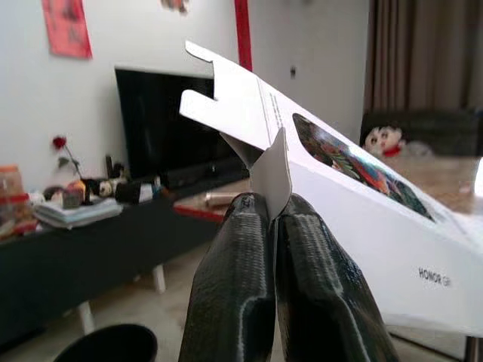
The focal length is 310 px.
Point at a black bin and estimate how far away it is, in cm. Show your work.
Position in the image: (106, 346)
Edge pixels: (73, 342), (157, 342)
Size in pixels = 157 − 73 = 84 px
Physical size ≈ 24.5 cm
Depth = focal length × physical size ÷ size in pixels = 310 × 24.5 ÷ 84 = 90.4 cm
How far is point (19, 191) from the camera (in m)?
1.12
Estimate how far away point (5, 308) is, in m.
0.93
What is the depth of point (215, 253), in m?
0.07
